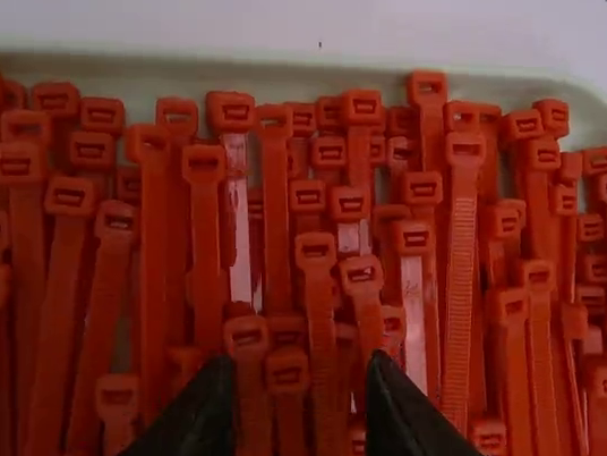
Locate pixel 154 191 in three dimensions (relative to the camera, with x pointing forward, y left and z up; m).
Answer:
(0.093, 0.032, 0.008)

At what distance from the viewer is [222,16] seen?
115 mm

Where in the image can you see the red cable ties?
[266, 235]

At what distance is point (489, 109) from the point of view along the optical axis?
12.3 centimetres

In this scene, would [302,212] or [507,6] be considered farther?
[507,6]

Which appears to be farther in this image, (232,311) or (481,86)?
(481,86)

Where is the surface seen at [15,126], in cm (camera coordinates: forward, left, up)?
(8.9, 6.0, 2.1)

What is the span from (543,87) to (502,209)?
43 millimetres

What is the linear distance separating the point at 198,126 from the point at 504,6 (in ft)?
0.35

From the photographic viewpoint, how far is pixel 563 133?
12.9 centimetres

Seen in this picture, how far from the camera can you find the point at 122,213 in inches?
3.67

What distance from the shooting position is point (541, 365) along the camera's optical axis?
0.11 meters

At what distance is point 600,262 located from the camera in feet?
0.41

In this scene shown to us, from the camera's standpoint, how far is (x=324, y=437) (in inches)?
3.85

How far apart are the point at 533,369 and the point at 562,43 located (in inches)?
4.14

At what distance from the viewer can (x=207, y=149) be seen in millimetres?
95

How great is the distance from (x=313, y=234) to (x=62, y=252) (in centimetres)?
5.3
